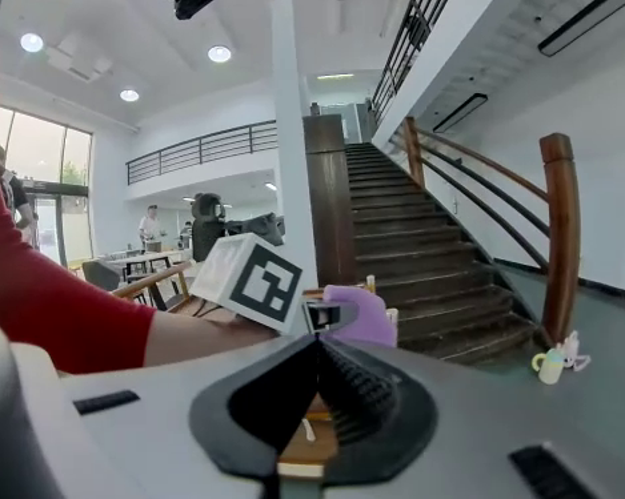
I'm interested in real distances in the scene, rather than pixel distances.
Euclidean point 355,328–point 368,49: 6.30 meters.
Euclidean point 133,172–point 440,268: 7.34 meters.
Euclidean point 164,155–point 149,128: 1.18 meters.
